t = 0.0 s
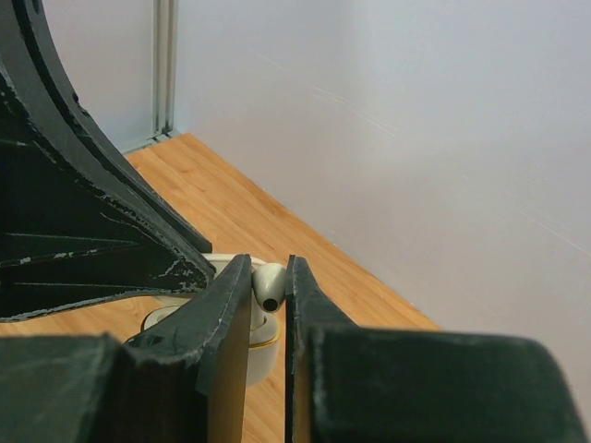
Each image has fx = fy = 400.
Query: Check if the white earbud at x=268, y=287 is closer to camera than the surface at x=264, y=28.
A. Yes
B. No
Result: A.
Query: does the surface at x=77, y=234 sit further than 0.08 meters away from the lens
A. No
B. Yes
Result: B.
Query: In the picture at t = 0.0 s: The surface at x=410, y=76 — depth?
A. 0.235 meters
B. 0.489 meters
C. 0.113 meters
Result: B.
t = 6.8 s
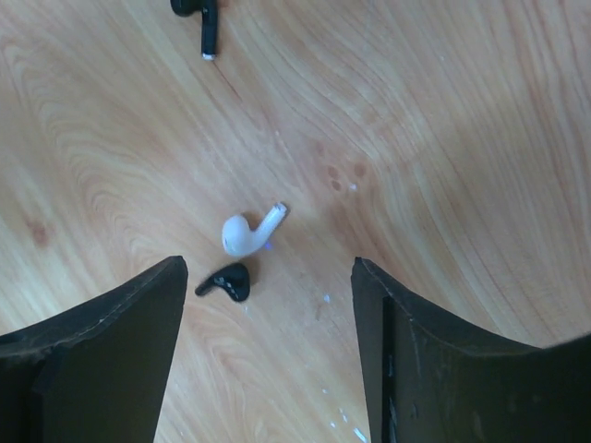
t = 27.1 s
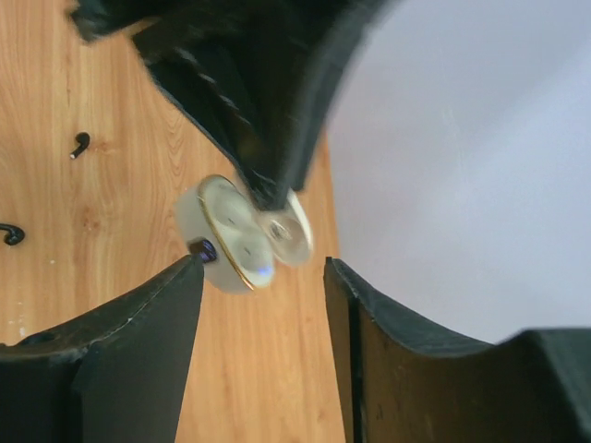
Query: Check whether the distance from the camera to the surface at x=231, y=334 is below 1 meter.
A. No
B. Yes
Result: B.
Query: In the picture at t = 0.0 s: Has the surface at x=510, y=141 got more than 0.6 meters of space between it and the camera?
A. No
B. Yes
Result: A.
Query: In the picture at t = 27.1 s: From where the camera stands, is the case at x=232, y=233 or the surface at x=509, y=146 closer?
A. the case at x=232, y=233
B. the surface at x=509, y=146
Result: A.
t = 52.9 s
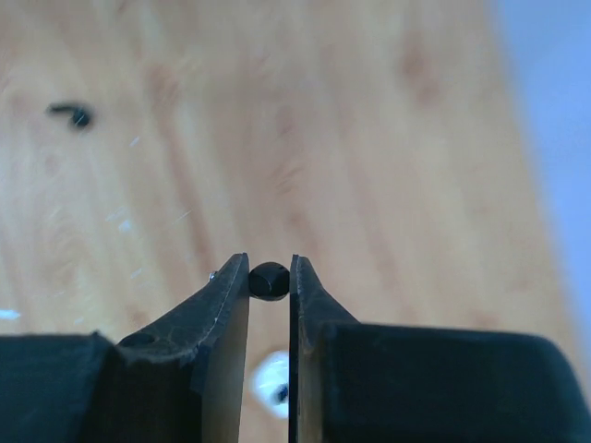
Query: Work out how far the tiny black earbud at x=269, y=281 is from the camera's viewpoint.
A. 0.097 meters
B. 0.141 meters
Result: B.
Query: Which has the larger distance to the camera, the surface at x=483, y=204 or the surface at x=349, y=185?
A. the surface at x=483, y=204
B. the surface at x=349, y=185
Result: A.
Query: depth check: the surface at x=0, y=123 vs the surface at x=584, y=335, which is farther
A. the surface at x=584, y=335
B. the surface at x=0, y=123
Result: A.
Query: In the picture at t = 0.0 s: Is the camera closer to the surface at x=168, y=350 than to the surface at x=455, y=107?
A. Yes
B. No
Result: A.
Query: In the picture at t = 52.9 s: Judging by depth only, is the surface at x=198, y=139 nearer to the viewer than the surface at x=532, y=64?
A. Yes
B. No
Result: A.
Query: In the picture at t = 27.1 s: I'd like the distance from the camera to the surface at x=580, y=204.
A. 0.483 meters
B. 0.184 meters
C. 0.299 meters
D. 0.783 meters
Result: A.
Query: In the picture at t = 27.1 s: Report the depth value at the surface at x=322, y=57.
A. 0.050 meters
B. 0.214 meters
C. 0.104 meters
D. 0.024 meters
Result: C.
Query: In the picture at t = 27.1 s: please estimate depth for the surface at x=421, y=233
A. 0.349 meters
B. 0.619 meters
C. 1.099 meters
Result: B.
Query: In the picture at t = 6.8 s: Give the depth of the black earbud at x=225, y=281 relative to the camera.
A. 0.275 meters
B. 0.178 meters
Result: B.
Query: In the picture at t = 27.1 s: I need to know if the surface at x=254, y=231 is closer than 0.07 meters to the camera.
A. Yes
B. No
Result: B.
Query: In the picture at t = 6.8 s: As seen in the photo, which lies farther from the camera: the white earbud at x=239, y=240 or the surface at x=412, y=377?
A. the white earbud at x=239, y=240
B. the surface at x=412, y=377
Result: A.
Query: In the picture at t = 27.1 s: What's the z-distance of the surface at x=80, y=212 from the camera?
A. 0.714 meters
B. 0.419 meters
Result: B.
